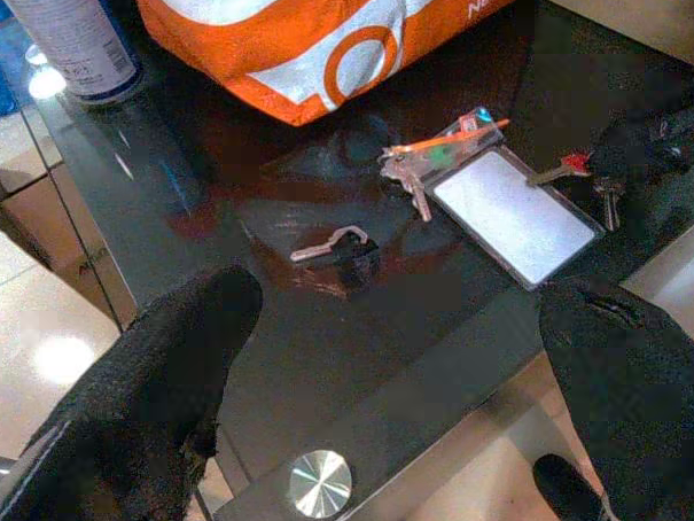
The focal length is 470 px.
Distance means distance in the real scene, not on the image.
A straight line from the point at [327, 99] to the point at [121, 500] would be 0.29 metres long.
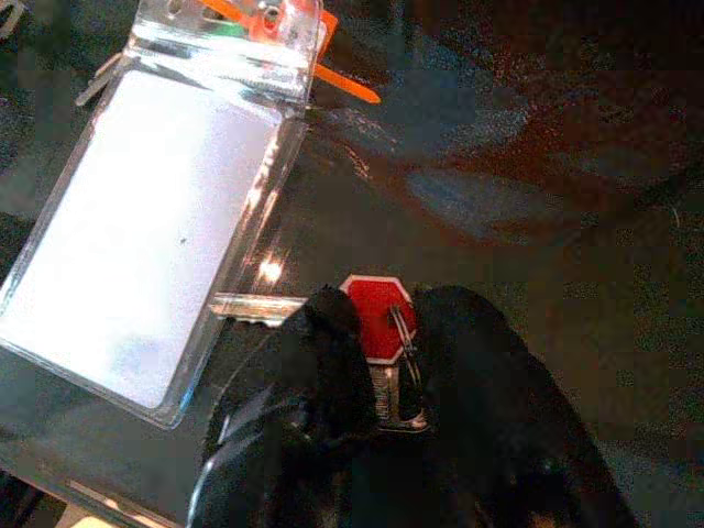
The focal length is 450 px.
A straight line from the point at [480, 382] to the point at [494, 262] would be 0.06 metres long.
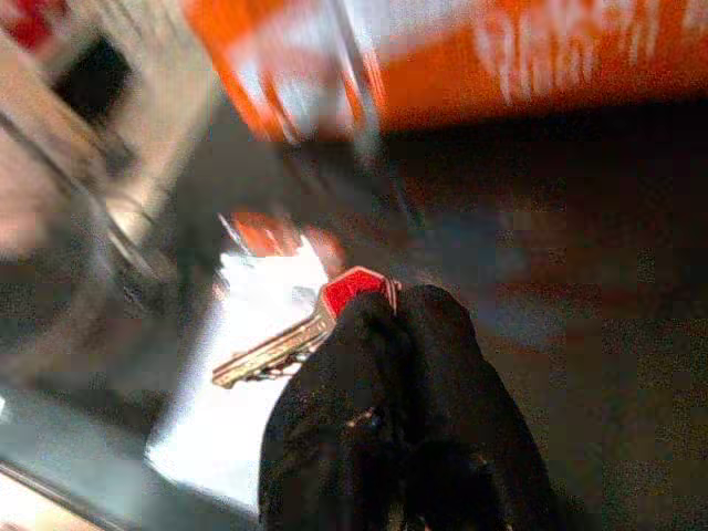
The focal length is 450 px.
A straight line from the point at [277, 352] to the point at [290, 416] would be 0.06 metres long.
